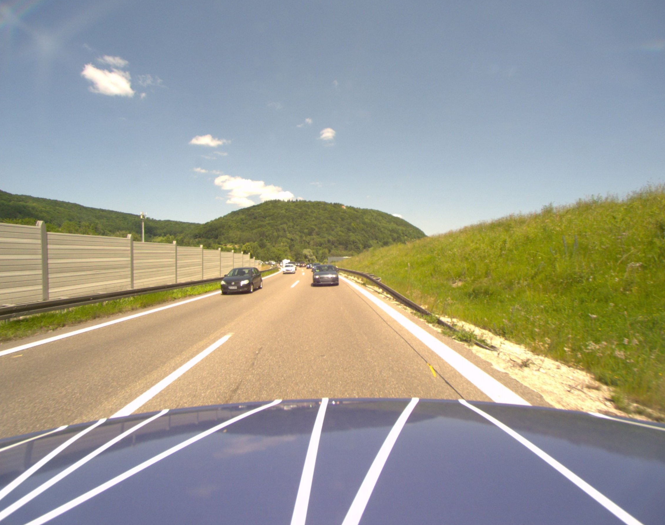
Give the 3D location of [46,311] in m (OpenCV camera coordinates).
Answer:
(-7.75, 1.33, 6.98)

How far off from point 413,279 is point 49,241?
1654cm

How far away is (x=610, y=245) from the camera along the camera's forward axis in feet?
25.6

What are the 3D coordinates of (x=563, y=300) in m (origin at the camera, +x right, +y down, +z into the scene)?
(5.91, 0.99, 6.98)

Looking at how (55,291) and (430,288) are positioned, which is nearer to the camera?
(55,291)

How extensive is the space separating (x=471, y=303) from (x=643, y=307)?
13.2 ft

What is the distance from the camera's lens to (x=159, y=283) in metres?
14.9

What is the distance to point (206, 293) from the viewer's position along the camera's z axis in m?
15.4

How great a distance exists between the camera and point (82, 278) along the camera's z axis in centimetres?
1008

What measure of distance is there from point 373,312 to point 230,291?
862 cm

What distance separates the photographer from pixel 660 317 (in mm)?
4938

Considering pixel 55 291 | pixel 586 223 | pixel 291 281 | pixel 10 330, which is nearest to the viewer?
pixel 10 330

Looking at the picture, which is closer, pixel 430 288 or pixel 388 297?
pixel 388 297

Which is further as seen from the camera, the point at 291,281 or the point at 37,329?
the point at 291,281

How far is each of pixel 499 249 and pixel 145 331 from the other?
46.5ft

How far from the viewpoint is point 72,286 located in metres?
9.68

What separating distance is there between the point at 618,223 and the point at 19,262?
63.4 ft

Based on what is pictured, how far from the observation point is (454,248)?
58.9 feet

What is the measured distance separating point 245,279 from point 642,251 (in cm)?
1481

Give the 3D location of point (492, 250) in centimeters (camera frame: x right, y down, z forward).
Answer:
(802, -59, 1362)

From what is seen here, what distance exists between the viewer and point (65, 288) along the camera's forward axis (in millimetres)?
9444

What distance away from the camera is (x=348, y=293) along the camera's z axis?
13723mm

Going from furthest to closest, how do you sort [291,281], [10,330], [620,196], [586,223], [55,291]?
[291,281] > [620,196] > [586,223] > [55,291] > [10,330]
